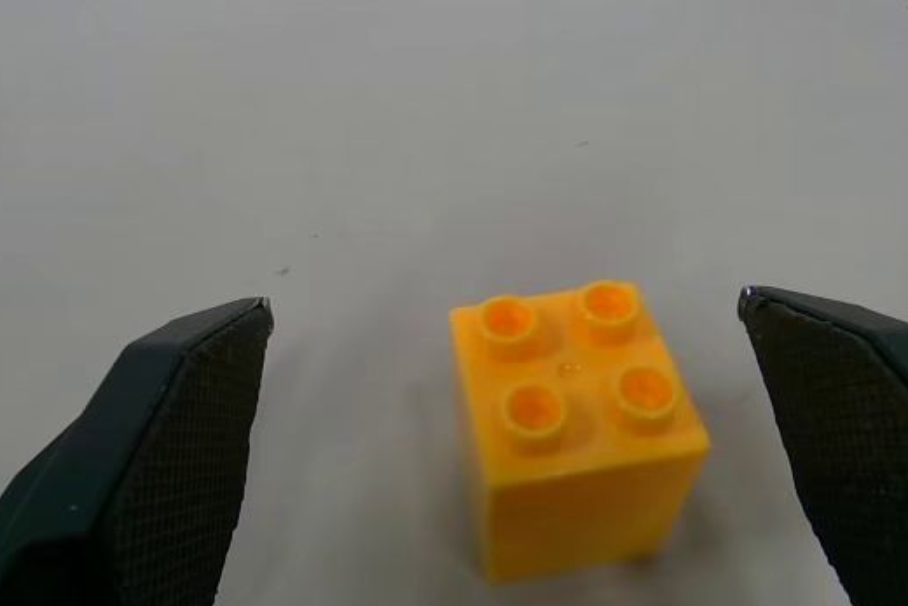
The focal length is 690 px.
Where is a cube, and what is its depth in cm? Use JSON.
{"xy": [577, 428], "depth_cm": 9.4}
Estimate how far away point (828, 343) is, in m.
0.080
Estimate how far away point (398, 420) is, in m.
0.125
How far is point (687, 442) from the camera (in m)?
0.092
